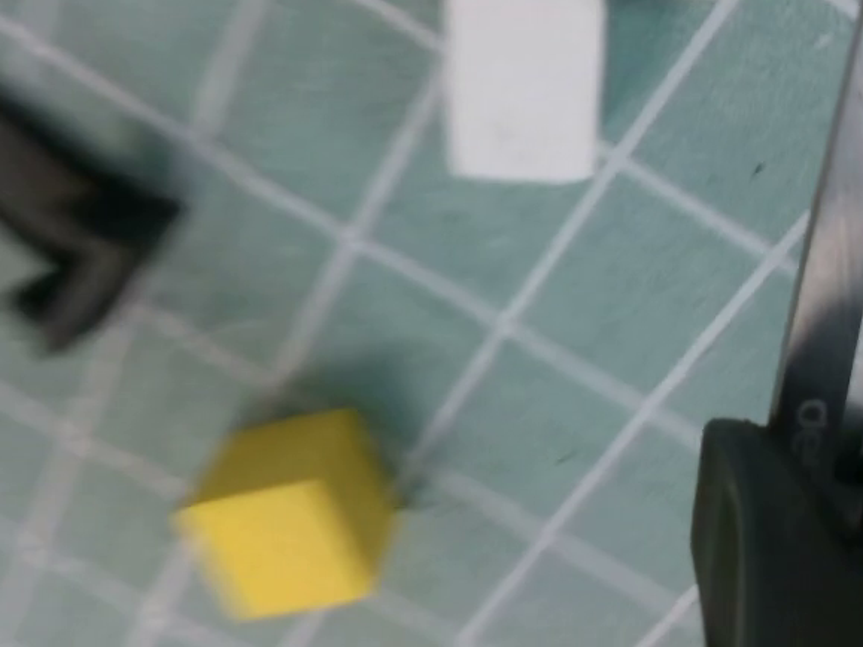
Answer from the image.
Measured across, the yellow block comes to 49 mm.
